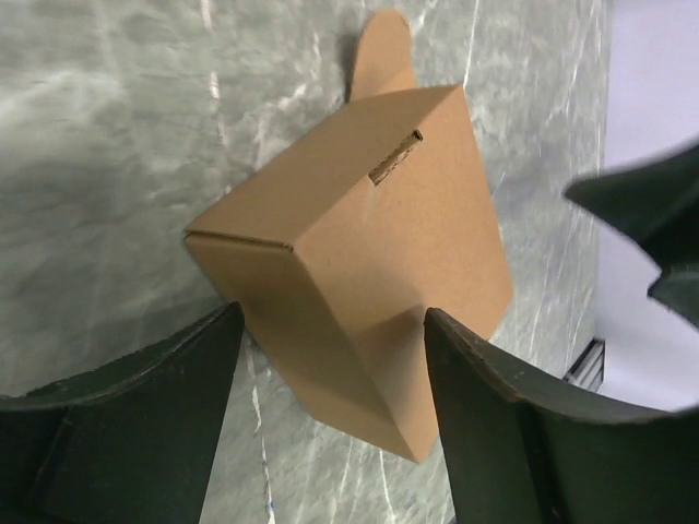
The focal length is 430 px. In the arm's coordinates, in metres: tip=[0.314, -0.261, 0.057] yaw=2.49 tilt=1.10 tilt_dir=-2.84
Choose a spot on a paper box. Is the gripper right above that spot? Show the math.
Paper box: at (365, 228)
Spot straight below the gripper: (331, 315)
Error right in the picture ~ -0.007 m, after correcting for the viewing angle (in raw pixels, the point is right of the landing spot)
Error up in the picture ~ 0.031 m
Picture right, in the arm's axes = (cos(yaw), sin(yaw)) = (cos(2.49), sin(2.49)) = (-0.795, 0.606)
Picture up, in the arm's axes = (-sin(yaw), cos(yaw)) = (-0.606, -0.795)
Move = error right * picture right + error up * picture up = -0.007 * (-0.795, 0.606) + 0.031 * (-0.606, -0.795) = (-0.013, -0.029) m
Goal = tip + move = (0.314, -0.261) + (-0.013, -0.029) = (0.301, -0.290) m
Distance to move = sqrt((-0.013)**2 + (-0.029)**2) = 0.032 m
Lined up (within 0.02 m)? 0.032 >= 0.02, so no
